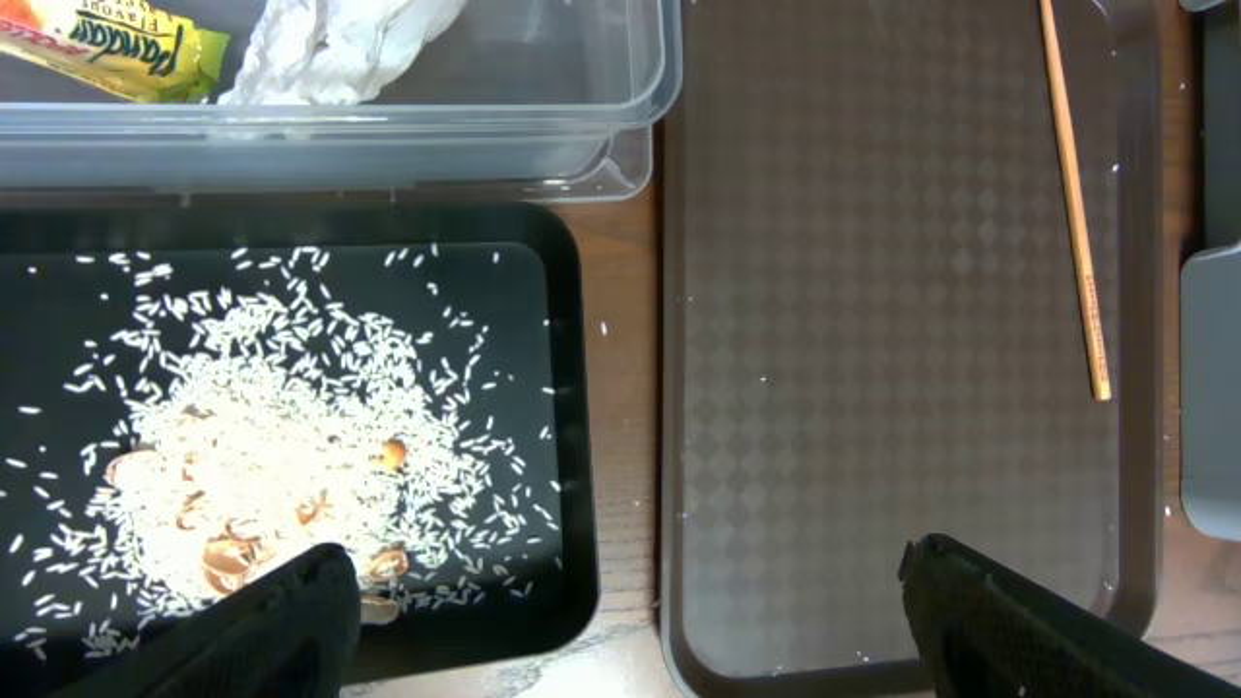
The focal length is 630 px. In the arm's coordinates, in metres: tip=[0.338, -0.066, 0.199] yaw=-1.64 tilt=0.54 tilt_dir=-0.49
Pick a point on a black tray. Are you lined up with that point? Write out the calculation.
Black tray: at (518, 293)
Where the gripper would land: (519, 437)
Offset right in the image ≈ -0.001 m
Offset up in the image ≈ 0.067 m
Image right, in the arm's axes = (cos(yaw), sin(yaw)) = (cos(-1.64), sin(-1.64)) = (-0.069, -0.998)
Image up, in the arm's axes = (-sin(yaw), cos(yaw)) = (0.998, -0.069)
Move = offset right × image right + offset up × image up = -0.001 × (-0.069, -0.998) + 0.067 × (0.998, -0.069) = (0.067, -0.004) m
Target = tip + move = (0.338, -0.066) + (0.067, -0.004) = (0.405, -0.070) m
Length of the move = √(0.067² + (-0.004)²) = 0.067 m
Lined up (within 0.02 m)? 0.067 ≥ 0.02, so no
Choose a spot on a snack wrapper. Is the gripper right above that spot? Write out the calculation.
Snack wrapper: at (119, 45)
Where the gripper would land: (519, 437)
Offset right in the image ≈ -0.158 m
Offset up in the image ≈ 0.156 m
Image right, in the arm's axes = (cos(yaw), sin(yaw)) = (cos(-1.64), sin(-1.64)) = (-0.069, -0.998)
Image up, in the arm's axes = (-sin(yaw), cos(yaw)) = (0.998, -0.069)
Move = offset right × image right + offset up × image up = -0.158 × (-0.069, -0.998) + 0.156 × (0.998, -0.069) = (0.167, 0.147) m
Target = tip + move = (0.338, -0.066) + (0.167, 0.147) = (0.505, 0.081) m
Length of the move = √(0.167² + 0.147²) = 0.222 m
Lined up (within 0.02 m)? 0.222 ≥ 0.02, so no
